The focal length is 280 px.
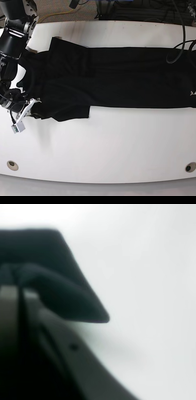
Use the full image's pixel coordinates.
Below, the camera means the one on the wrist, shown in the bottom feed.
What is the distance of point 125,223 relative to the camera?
229 mm

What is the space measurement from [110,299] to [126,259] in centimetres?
3.3

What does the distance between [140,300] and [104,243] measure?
5.2cm

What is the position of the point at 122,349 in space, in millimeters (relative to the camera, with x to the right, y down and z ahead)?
(17, 36, 218)

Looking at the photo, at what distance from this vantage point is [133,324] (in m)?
0.220

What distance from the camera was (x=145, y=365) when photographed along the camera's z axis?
216 millimetres

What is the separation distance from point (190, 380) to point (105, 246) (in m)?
0.114

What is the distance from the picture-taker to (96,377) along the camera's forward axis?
0.237ft

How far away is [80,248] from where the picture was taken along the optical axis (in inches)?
8.90

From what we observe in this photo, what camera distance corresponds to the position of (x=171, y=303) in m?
0.222

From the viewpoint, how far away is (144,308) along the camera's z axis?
0.222 m

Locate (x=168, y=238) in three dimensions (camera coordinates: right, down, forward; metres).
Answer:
(0.048, -0.046, 0.227)

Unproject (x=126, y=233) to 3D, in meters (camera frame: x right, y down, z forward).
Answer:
(0.019, -0.052, 0.228)

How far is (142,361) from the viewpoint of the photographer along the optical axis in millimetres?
217

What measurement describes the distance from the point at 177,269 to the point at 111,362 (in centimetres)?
8.1

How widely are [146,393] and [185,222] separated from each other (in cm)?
12.5

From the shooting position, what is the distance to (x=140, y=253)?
0.226 meters
